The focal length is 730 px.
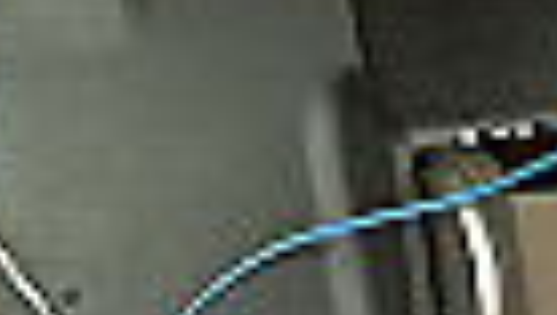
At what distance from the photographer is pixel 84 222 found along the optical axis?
39.3 cm

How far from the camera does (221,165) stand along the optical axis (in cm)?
40.0

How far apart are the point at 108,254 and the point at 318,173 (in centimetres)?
11.8

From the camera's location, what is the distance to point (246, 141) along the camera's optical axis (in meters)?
0.403

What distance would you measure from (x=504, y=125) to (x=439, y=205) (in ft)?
0.418

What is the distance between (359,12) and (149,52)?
143 mm

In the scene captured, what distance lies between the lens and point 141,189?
1.303ft

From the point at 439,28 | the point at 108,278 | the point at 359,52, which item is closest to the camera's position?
the point at 108,278

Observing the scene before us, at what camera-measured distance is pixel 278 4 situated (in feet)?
1.418

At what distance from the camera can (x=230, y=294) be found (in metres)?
0.395

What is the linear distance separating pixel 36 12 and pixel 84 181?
9.9cm

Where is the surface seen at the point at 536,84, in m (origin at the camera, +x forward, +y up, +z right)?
(0.488, 0.049, 0.175)

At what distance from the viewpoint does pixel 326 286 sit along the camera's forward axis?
1.309ft

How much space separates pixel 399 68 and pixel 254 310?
0.179 m

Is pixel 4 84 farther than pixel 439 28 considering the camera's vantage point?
No

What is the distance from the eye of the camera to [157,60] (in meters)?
0.409

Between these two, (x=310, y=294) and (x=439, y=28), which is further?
(x=439, y=28)

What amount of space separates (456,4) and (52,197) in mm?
290

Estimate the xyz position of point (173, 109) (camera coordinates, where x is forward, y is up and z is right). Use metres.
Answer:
(0.404, 0.027, -0.057)

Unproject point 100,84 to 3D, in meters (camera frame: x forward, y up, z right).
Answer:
(0.403, 0.040, -0.097)

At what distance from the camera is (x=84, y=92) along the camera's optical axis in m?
0.402

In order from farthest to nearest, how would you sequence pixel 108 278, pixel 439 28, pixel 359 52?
pixel 439 28 > pixel 359 52 > pixel 108 278
